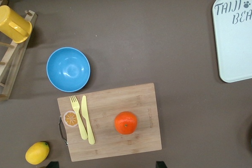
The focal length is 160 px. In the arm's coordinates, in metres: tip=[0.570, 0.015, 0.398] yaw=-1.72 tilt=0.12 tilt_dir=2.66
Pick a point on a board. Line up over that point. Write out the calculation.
Board: pixel (112, 122)
Going straight down, the gripper lands at: (120, 98)
Gap right in the image ≈ -0.025 m
Gap up in the image ≈ -0.085 m
Image right, in the arm's axes = (cos(yaw), sin(yaw)) = (cos(-1.72), sin(-1.72)) = (-0.149, -0.989)
Image up, in the arm's axes = (-sin(yaw), cos(yaw)) = (0.989, -0.149)
Move = gap right × image right + gap up × image up = -0.025 × (-0.149, -0.989) + (-0.085) × (0.989, -0.149) = (-0.080, 0.037) m
Target = tip + move = (0.570, 0.015) + (-0.080, 0.037) = (0.490, 0.052) m
Length of the move = √((-0.080)² + 0.037²) = 0.088 m
Lined up before moving (within 0.02 m)? 0.088 ≥ 0.02, so no
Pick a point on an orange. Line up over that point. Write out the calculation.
Orange: pixel (126, 122)
Going straight down, the gripper lands at: (120, 98)
Gap right in the image ≈ 0.019 m
Gap up in the image ≈ -0.068 m
Image right, in the arm's axes = (cos(yaw), sin(yaw)) = (cos(-1.72), sin(-1.72)) = (-0.149, -0.989)
Image up, in the arm's axes = (-sin(yaw), cos(yaw)) = (0.989, -0.149)
Move = gap right × image right + gap up × image up = 0.019 × (-0.149, -0.989) + (-0.068) × (0.989, -0.149) = (-0.070, -0.009) m
Target = tip + move = (0.570, 0.015) + (-0.070, -0.009) = (0.500, 0.006) m
Length of the move = √((-0.070)² + (-0.009)²) = 0.071 m
Lined up before moving (within 0.02 m)? 0.071 ≥ 0.02, so no
